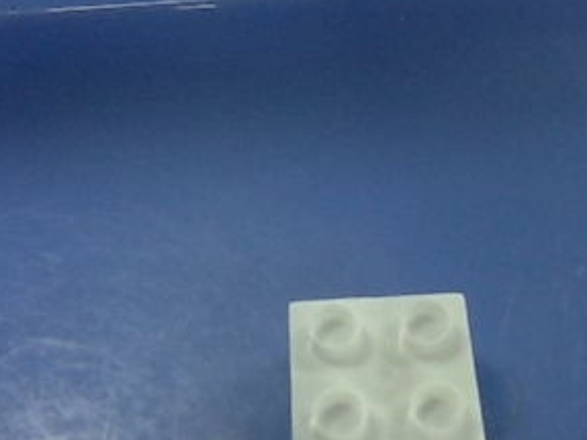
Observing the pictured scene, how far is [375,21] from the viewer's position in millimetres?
240

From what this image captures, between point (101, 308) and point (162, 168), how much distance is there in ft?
0.121

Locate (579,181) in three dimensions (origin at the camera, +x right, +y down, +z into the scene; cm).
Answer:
(6.4, -0.9, 20.9)

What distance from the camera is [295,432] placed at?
157 millimetres

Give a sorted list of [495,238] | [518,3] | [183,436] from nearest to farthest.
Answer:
[183,436]
[495,238]
[518,3]

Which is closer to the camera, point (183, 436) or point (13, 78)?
point (183, 436)

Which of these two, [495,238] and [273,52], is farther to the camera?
[273,52]

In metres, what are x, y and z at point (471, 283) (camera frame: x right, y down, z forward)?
(0.037, 0.013, 0.195)

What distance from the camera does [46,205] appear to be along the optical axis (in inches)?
8.32

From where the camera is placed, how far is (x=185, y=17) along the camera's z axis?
0.798ft

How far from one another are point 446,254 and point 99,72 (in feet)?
0.316

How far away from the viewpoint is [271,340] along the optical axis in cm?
19.0

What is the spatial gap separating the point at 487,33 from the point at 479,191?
1.95 inches

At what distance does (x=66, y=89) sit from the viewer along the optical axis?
0.231m

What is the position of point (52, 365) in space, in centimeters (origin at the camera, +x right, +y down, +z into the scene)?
(-4.7, 2.8, 18.9)

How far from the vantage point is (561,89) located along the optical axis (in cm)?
22.5

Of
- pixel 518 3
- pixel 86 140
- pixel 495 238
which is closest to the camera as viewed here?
pixel 495 238

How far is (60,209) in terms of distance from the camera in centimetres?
21.1

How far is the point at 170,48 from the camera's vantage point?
9.35 inches

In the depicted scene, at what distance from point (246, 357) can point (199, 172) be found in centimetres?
4.8

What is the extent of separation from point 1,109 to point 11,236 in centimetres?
3.7

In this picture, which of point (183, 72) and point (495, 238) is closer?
point (495, 238)

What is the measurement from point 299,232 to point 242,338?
28 millimetres
